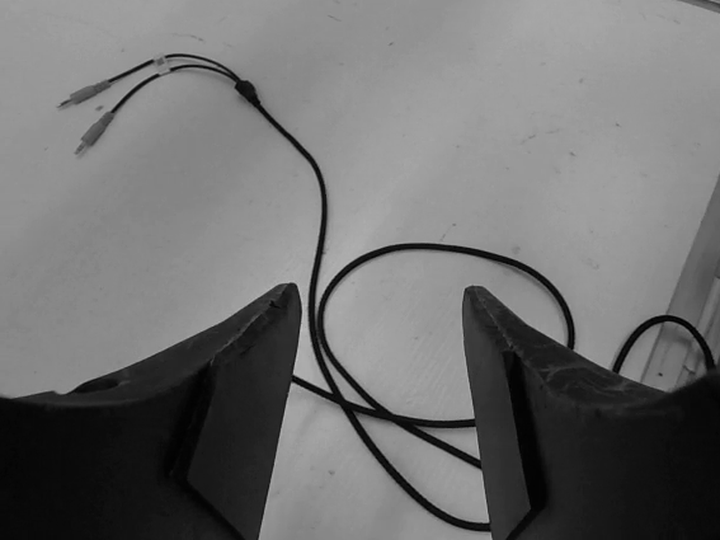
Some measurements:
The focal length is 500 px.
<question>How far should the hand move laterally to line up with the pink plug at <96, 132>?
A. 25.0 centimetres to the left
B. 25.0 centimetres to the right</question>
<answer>A</answer>
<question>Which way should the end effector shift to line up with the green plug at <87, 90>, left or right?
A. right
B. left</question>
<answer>B</answer>
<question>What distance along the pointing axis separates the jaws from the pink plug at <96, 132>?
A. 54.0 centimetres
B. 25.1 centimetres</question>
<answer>B</answer>
